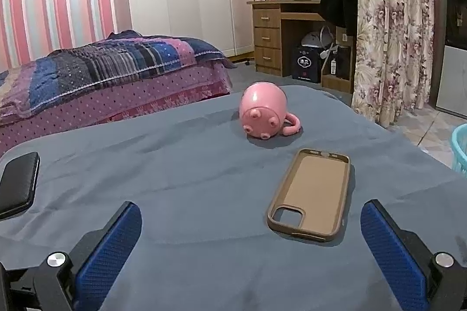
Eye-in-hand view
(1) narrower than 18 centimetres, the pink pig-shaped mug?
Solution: Yes.
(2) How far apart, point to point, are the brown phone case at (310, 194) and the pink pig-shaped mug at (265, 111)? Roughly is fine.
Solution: About 15 centimetres.
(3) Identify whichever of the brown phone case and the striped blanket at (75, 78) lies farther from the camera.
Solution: It's the striped blanket.
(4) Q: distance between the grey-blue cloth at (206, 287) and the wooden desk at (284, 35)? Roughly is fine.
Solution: Somewhere around 242 centimetres.
